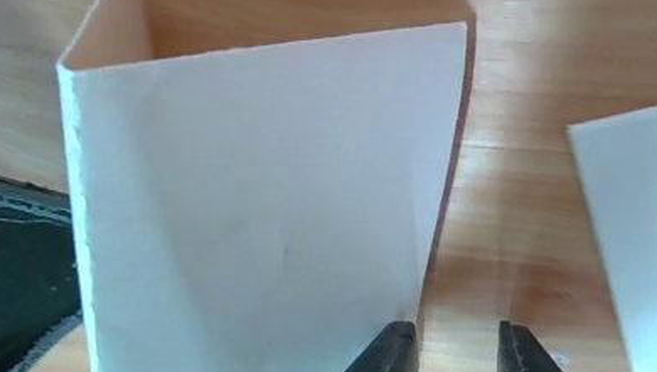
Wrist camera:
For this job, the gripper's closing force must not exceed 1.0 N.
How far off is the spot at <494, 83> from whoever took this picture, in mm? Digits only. 128
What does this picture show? A close view of a folded, pale sheet of paper or card on a wooden surface, with part of another pale sheet to the right, dark fabric at the left edge and two dark gripper tips at the bottom.
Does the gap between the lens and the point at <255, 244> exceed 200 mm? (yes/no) No
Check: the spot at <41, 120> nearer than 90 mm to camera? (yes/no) No
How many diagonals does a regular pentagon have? A regular pentagon has five diagonals.
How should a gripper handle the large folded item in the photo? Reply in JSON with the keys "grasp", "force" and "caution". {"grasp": "pinch a free edge between the fingertips", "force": "light", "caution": "avoid crushing the fold or creasing the flat face"}
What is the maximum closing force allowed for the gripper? 1.0 N
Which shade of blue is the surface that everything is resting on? Not blue; it's brown wood
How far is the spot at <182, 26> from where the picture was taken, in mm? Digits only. 151
